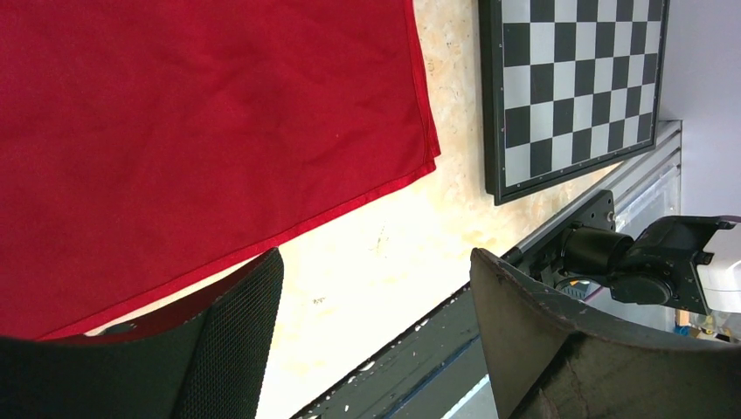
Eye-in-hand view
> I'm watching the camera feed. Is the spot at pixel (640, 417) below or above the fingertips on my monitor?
In the picture, the spot at pixel (640, 417) is below the fingertips.
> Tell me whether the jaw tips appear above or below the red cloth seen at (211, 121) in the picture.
The jaw tips appear below the red cloth seen at (211, 121) in the picture.
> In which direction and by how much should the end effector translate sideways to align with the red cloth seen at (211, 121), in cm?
Estimate: 10.0 centimeters left.
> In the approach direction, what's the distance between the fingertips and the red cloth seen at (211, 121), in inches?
4.2 inches.
